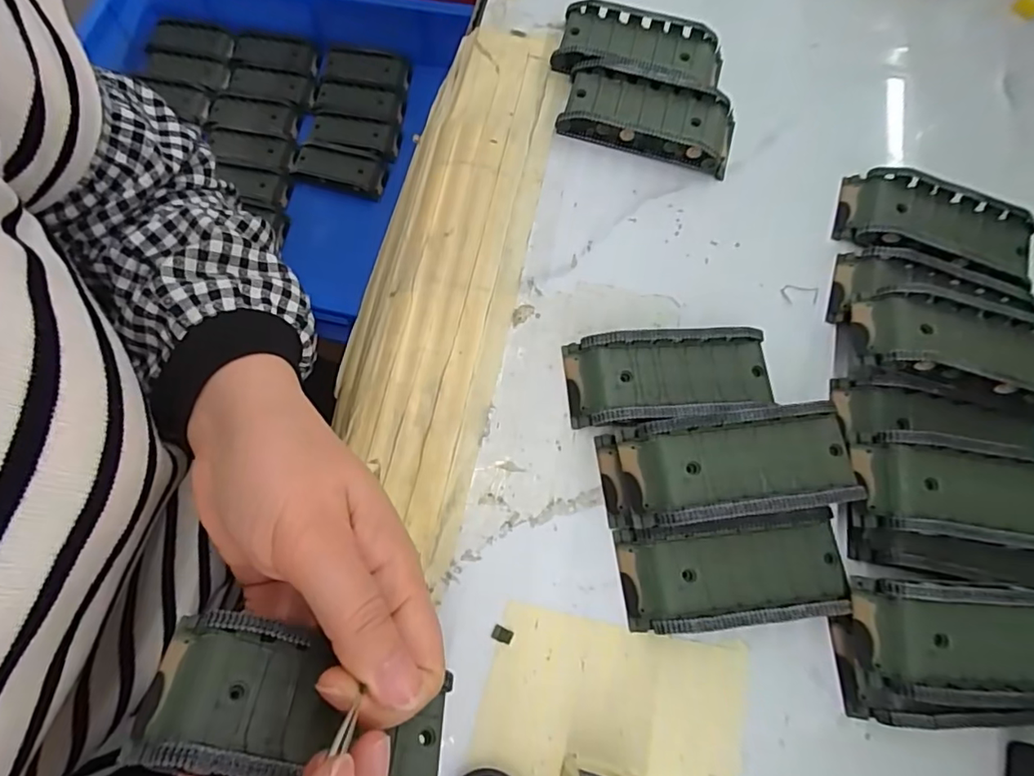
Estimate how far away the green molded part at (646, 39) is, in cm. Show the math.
Endpoints: (561, 35), (720, 54)
Physical size ≈ 9.5 cm
Apparent size = √((720 - 561)² + (54 - 35)²) = 160 px
Focal length ≈ 550 px
Distance = focal length × physical size / apparent size = 550 × 9.5 / 160 = 32.7 cm
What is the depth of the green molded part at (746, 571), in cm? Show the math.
Endpoints: (621, 589), (841, 560)
Physical size ≈ 9.7 cm
Apparent size = √((841 - 621)² + (589 - 560)²) = 222 px
Distance = focal length × physical size / apparent size = 550 × 9.7 / 222 = 24.0 cm
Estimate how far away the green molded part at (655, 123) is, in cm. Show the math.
Endpoints: (568, 94), (732, 139)
Physical size ≈ 9.6 cm
Apparent size = √((732 - 568)² + (139 - 94)²) = 170 px
Distance = focal length × physical size / apparent size = 550 × 9.6 / 170 = 31.1 cm
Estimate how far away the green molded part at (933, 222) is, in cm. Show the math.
Endpoints: (839, 195), (1031, 246)
Physical size ≈ 10.7 cm
Apparent size = √((1031 - 839)² + (246 - 195)²) = 199 px
Distance = focal length × physical size / apparent size = 550 × 10.7 / 199 = 29.6 cm
